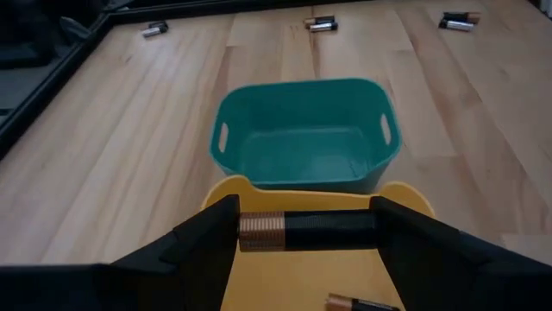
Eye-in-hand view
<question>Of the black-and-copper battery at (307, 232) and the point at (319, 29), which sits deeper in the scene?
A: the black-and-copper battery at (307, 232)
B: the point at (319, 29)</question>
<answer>B</answer>
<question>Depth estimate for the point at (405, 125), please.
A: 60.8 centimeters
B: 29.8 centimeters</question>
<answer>B</answer>
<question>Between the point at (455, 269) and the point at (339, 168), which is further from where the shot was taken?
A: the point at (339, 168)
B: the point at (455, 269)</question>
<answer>A</answer>
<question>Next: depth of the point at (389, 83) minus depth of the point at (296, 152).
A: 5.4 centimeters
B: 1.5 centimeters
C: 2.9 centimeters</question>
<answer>A</answer>
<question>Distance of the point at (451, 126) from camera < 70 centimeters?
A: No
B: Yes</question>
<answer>B</answer>
